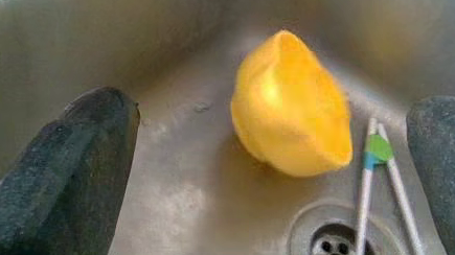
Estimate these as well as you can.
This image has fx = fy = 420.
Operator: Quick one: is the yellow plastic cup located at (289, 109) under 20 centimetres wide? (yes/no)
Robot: yes
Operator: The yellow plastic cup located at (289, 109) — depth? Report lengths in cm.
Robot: 26.9
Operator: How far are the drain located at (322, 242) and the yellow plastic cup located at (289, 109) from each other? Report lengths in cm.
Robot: 11.2
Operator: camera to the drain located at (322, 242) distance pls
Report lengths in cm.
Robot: 30.8
